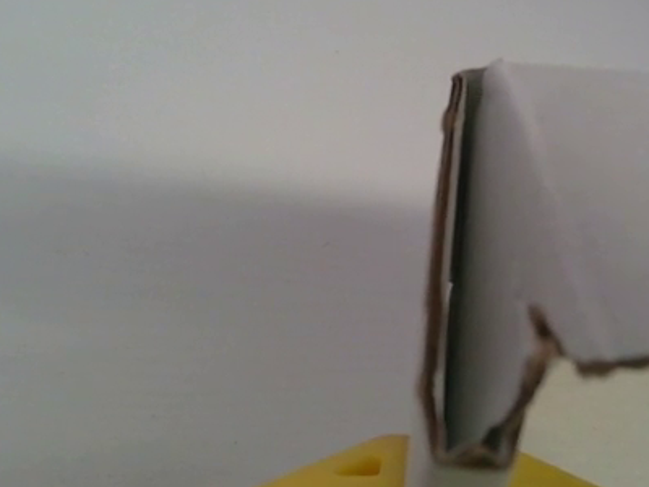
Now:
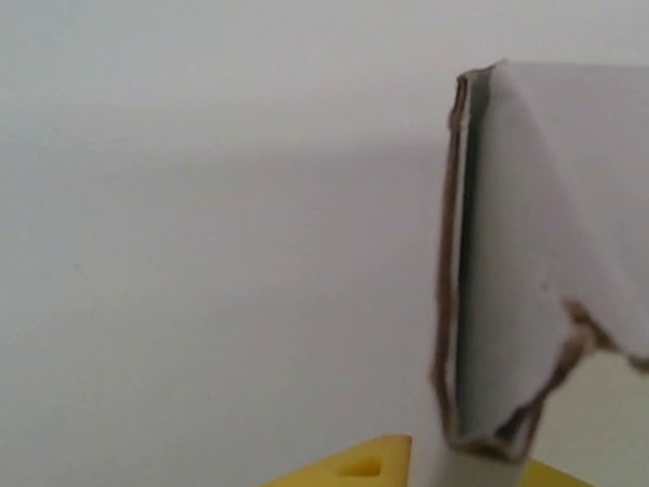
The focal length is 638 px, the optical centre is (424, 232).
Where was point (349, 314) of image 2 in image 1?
[237, 323]
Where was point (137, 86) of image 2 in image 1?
[38, 47]
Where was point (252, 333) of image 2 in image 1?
[124, 323]
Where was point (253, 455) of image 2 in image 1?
[101, 457]
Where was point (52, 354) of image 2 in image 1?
out of view
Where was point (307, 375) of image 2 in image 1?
[180, 379]
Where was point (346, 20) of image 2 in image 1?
[273, 53]
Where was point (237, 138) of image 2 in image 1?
[143, 126]
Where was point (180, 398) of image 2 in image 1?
[21, 380]
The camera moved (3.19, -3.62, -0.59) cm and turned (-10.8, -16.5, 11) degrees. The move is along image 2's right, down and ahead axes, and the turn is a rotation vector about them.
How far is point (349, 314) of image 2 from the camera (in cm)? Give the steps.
Match in image 1: (237, 323)
Lens distortion: small
With the camera's turn undone = (237, 323) rotated by (10.8, 16.5, -11) degrees = (435, 216)
Shift in y = 216 − 314 = -98 px
Pixels from centre = 216 − 232 = -16 px
Depth = (focal length × move down − pixels from centre × move ahead) / shift = (638 × (-3.62) − (-16) × (-0.59)) / (-98) = (-2309.56 − 9.44) / (-98) = -2319 / (-98) = 23.7 cm
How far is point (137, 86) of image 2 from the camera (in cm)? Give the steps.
Match in image 1: (38, 47)
Lens distortion: small
With the camera's turn undone = (38, 47) rotated by (10.8, 16.5, -11) degrees = (206, -1)
Shift in y = -1 − 86 = -87 px
Pixels from centre = -1 − 232 = -233 px
Depth = (focal length × move down − pixels from centre × move ahead) / shift = (638 × (-3.62) − (-233) × (-0.59)) / (-87) = (-2309.56 − 137.47) / (-87) = -2447.03 / (-87) = 28.1 cm
